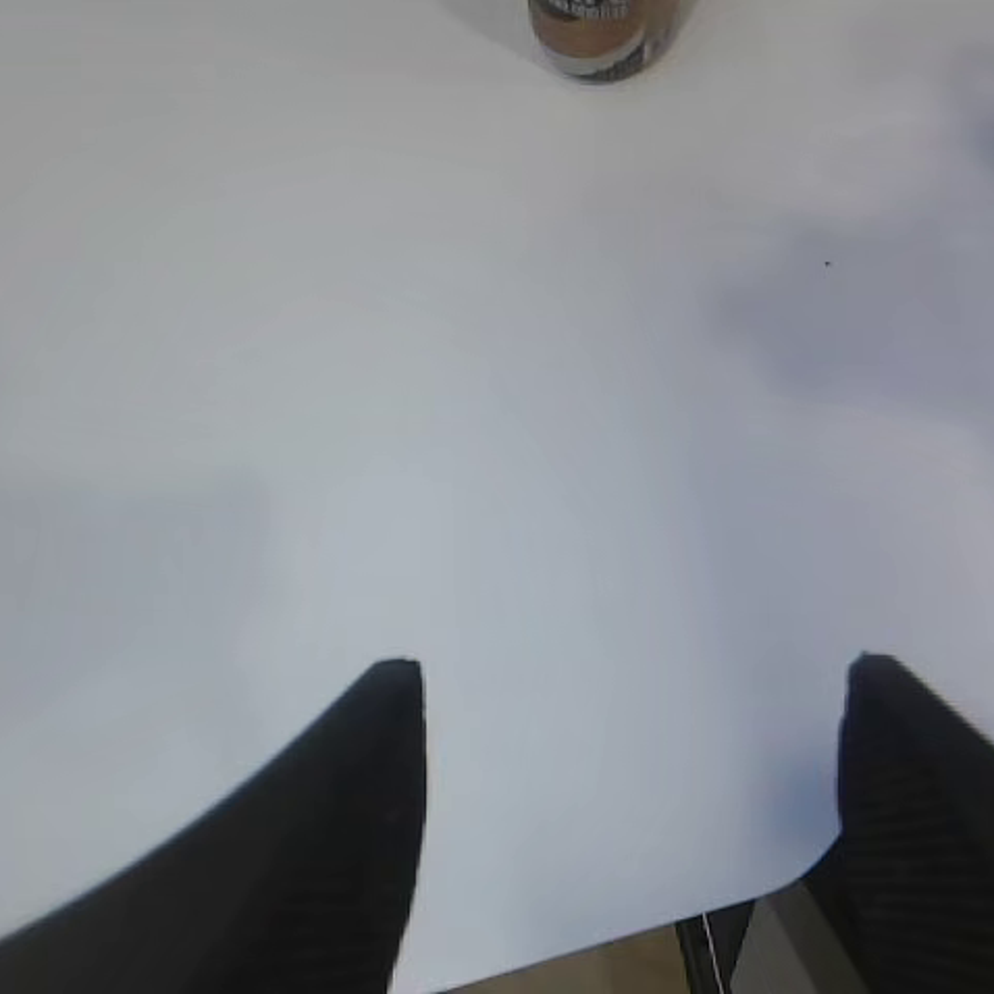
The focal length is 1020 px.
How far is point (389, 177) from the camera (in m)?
0.404
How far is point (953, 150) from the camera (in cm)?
40.7
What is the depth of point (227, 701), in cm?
37.3
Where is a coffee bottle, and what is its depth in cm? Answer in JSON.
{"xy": [602, 38], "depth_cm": 37.4}
